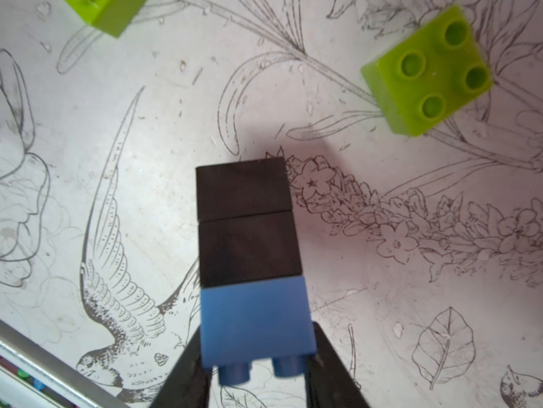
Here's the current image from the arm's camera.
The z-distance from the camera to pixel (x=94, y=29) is 108 mm.
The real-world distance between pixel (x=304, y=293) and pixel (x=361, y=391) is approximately 122 mm.
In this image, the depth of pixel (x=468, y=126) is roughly 121 mm.
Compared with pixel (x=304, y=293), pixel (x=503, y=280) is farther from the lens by 64 mm.
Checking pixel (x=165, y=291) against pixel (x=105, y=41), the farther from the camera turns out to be pixel (x=165, y=291).
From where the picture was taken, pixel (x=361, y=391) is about 165 mm away.
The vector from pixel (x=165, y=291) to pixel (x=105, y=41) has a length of 118 mm.
